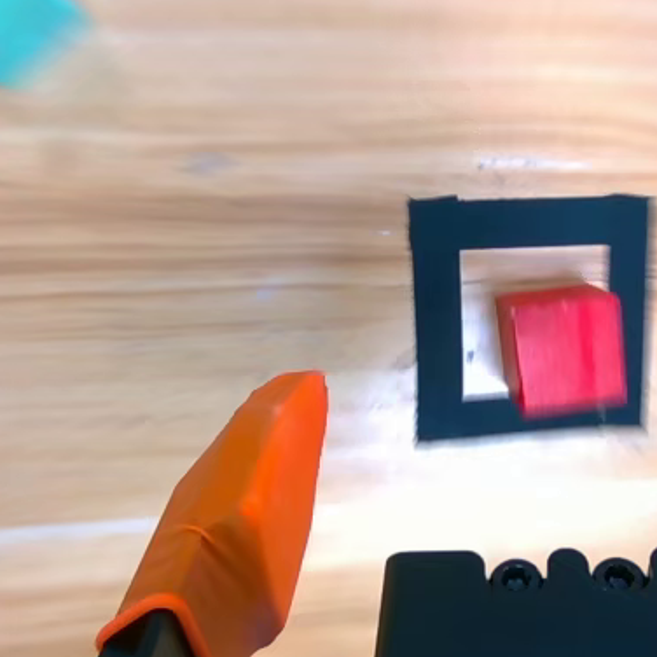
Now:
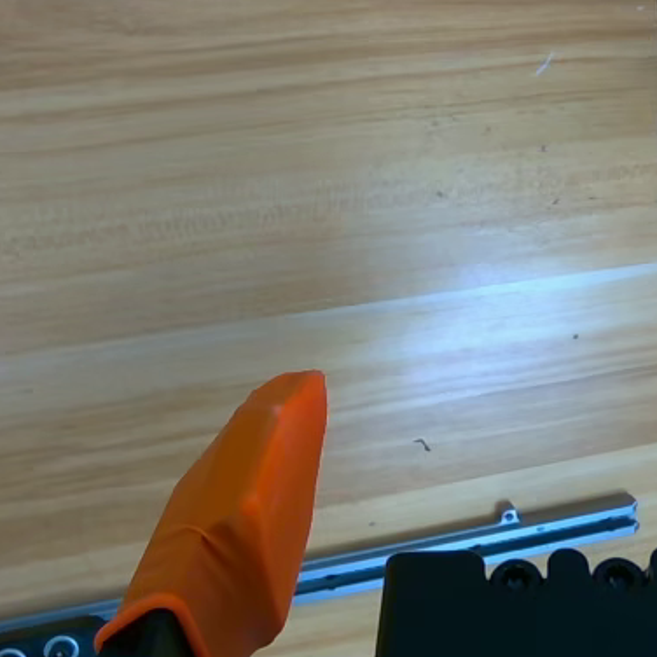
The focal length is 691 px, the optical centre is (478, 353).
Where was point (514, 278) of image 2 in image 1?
hidden
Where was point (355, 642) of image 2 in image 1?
out of view
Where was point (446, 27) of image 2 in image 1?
[150, 244]
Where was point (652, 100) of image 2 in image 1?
[396, 332]
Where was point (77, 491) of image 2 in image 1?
out of view
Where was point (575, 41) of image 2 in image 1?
[305, 265]
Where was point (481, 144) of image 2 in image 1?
[188, 370]
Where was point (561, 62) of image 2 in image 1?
[287, 287]
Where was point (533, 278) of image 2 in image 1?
hidden
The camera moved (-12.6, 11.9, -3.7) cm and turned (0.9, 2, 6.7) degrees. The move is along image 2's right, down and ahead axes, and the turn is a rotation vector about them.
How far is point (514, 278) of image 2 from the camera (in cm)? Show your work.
In image 1: hidden, so can't triangulate
Estimated depth ≈ 32.3 cm
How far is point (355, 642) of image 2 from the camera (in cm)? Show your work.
In image 1: out of view, so can't triangulate
Estimated depth ≈ 33.6 cm
